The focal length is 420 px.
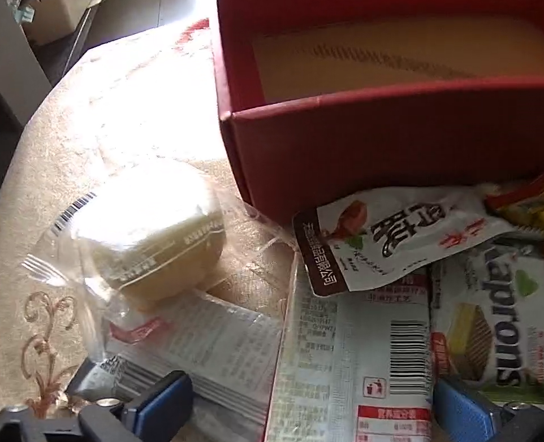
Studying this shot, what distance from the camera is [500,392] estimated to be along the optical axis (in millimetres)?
137

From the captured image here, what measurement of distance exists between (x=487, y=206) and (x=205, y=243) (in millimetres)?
134

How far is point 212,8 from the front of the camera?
0.20 m

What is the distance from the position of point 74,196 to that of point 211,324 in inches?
5.15

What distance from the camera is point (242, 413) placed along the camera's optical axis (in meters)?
0.14

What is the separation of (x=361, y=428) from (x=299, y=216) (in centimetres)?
10.0

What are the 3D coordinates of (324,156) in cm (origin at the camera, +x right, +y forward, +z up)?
(2.1, 16.8, 2.6)

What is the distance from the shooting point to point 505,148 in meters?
0.18

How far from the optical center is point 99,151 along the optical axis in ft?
0.83

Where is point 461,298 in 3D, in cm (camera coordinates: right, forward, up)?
(7.6, 15.5, -3.0)

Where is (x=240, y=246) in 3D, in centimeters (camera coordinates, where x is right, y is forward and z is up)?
(-1.5, 19.9, -1.2)

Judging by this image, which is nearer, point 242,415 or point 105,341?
point 242,415

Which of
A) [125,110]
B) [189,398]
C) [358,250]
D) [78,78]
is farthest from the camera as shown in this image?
[78,78]

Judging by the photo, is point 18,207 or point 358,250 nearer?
point 358,250

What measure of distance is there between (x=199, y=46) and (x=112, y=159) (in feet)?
0.39

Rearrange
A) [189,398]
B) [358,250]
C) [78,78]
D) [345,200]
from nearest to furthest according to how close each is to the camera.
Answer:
1. [189,398]
2. [358,250]
3. [345,200]
4. [78,78]

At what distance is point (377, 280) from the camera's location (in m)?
0.15

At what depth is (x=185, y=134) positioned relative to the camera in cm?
24.7

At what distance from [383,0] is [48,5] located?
0.64 metres

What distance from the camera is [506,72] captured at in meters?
0.25

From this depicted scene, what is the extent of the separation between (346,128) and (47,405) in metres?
0.18

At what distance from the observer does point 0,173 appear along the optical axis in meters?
0.46

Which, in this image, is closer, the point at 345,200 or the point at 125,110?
the point at 345,200
